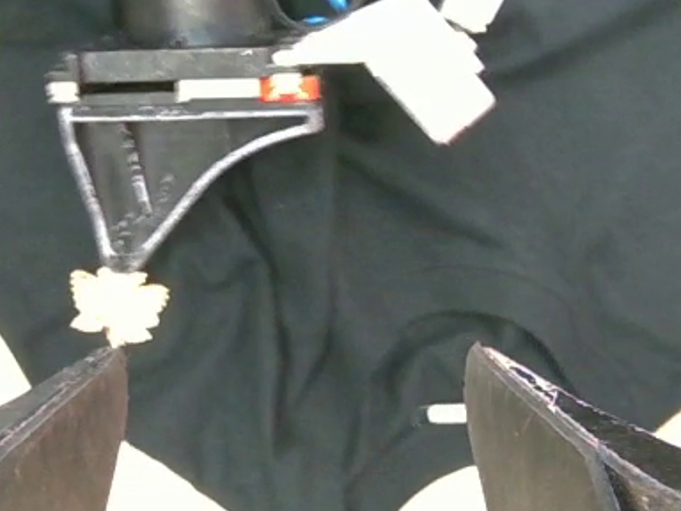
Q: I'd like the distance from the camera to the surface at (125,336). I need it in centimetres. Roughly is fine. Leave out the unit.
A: 31
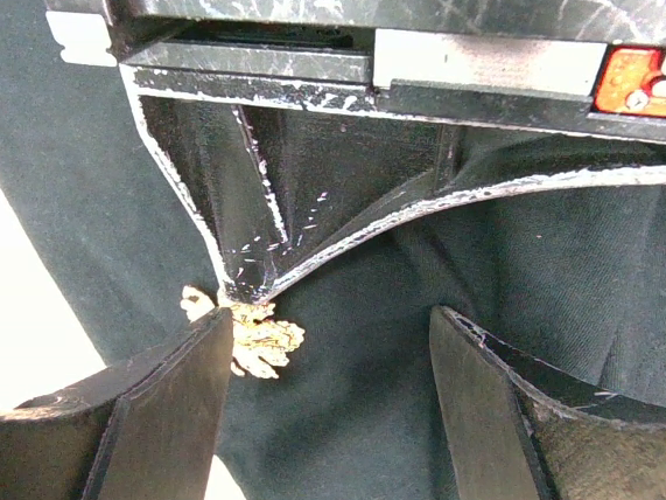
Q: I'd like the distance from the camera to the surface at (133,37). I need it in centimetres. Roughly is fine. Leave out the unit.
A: 7
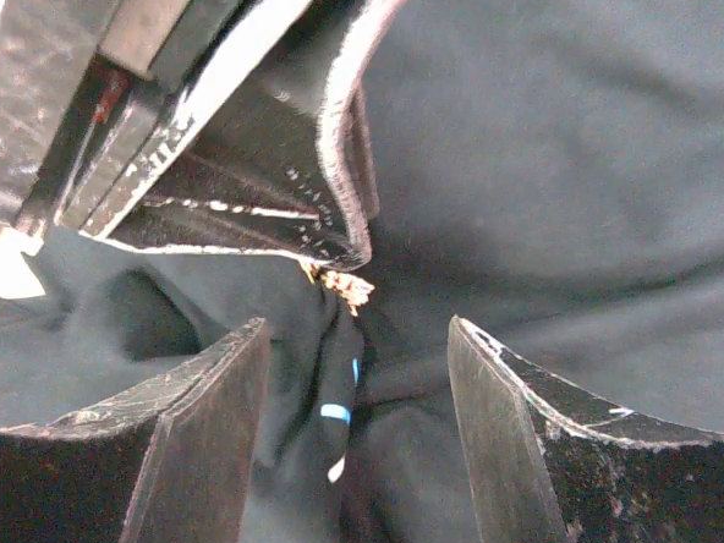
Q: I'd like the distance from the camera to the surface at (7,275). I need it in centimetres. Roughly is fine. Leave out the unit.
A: 22
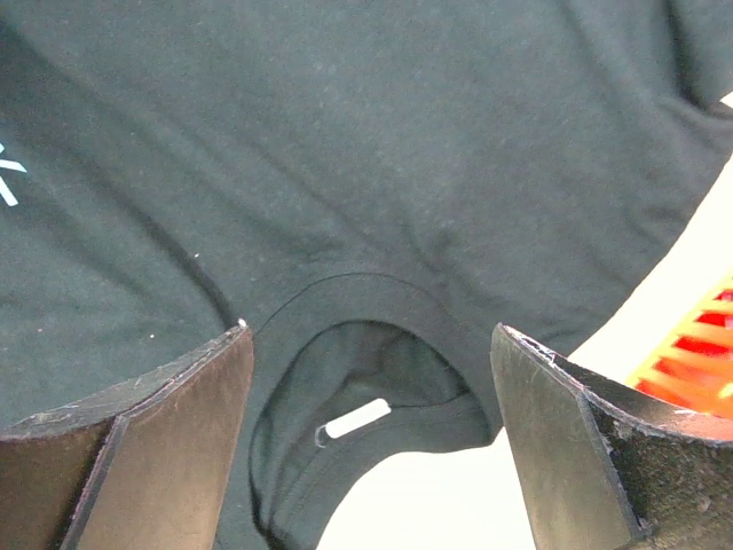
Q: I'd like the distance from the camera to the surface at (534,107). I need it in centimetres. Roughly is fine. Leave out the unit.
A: 22
